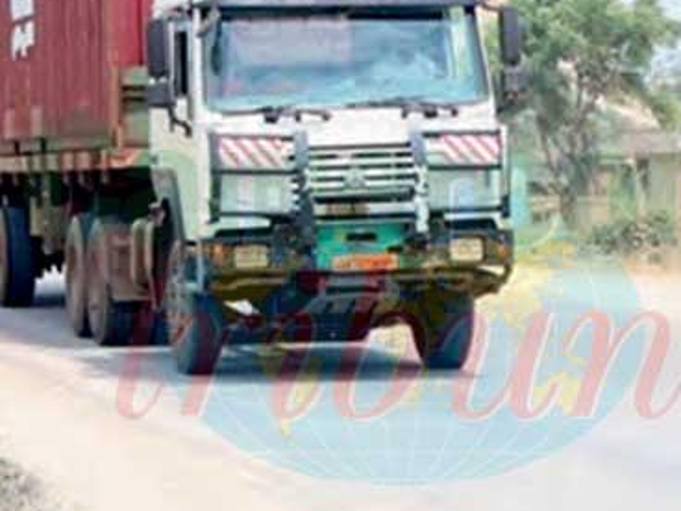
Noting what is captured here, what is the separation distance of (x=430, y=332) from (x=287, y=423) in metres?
3.19

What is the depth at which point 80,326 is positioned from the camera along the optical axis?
21.8 metres

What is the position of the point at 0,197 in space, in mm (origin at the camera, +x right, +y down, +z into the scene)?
(-3515, -605, 26909)

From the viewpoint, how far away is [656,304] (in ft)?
87.7

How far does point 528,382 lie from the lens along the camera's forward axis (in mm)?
17768

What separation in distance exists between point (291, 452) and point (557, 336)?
318 inches

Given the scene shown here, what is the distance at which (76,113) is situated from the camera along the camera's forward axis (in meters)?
21.2

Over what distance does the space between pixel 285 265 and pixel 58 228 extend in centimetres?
709

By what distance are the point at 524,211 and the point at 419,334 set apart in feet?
4.29

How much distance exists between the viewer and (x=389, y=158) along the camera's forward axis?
16.8 meters

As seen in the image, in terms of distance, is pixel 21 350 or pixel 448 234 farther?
pixel 21 350

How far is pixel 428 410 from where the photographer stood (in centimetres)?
1602

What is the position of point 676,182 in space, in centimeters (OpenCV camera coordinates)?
(636, -138, 4891)

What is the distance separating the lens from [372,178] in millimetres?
16821

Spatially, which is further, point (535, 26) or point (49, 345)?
point (535, 26)

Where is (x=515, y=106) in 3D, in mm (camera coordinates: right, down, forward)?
(1198, -1021, 17723)

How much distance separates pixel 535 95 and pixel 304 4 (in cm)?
4018

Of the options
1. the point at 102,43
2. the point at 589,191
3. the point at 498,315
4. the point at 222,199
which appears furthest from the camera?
the point at 589,191

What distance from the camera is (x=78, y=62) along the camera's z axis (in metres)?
21.0

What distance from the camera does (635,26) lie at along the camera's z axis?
56.5 metres

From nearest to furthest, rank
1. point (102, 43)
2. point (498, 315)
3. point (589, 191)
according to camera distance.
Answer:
1. point (102, 43)
2. point (498, 315)
3. point (589, 191)

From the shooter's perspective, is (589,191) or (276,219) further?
(589,191)

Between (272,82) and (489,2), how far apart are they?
5.66 feet
